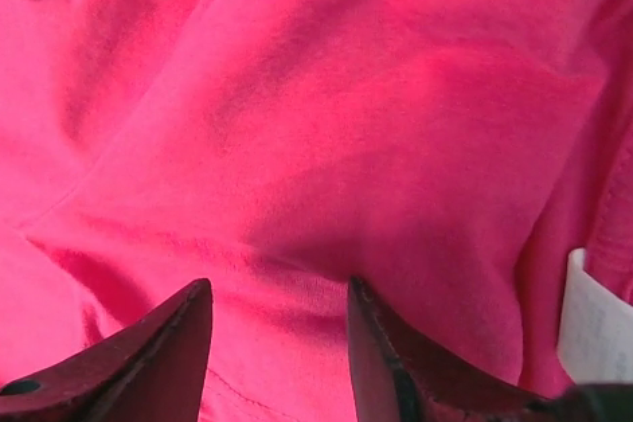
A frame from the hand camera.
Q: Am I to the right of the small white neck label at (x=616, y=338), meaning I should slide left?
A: no
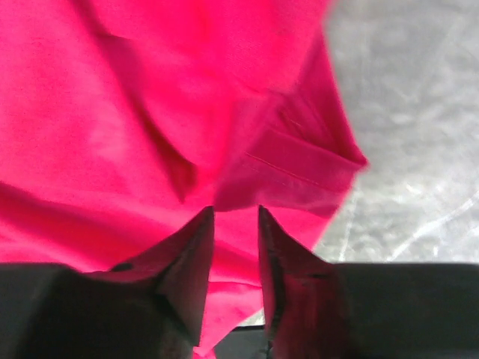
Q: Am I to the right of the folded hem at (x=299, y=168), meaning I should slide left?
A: no
